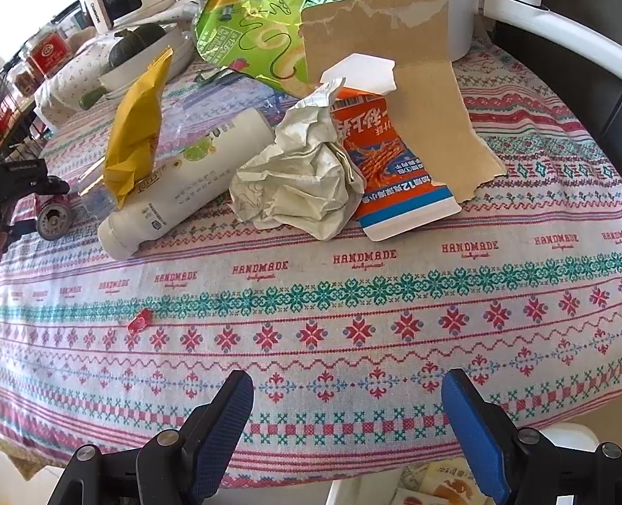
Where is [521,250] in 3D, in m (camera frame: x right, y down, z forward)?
(0.139, -0.005, 0.175)

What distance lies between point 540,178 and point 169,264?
0.302 metres

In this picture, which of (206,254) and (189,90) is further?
(189,90)

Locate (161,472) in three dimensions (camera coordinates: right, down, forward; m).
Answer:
(-0.038, 0.051, 0.056)

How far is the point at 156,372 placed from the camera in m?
0.189

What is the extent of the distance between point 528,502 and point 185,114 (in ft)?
1.382

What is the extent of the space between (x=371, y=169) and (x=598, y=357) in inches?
8.15

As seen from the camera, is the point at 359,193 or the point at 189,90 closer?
the point at 359,193

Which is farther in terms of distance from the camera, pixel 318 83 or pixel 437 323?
pixel 318 83

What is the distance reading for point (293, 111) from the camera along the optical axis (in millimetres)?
178

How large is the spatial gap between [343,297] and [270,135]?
0.421ft

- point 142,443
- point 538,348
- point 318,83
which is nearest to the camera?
point 538,348

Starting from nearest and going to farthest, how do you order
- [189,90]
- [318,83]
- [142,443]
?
[142,443] → [318,83] → [189,90]

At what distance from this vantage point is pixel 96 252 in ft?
0.849

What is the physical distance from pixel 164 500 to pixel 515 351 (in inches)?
7.16

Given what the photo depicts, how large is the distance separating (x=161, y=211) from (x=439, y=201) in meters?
0.197

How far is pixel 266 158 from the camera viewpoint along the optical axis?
0.623 feet

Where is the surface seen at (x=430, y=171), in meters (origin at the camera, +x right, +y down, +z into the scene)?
(0.086, -0.062, 0.214)

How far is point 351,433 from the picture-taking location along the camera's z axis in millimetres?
148

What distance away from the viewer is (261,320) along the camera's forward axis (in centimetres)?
19.3

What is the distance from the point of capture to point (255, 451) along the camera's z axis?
155 millimetres

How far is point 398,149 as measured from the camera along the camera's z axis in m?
0.232

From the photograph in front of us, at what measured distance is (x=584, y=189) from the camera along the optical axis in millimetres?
182
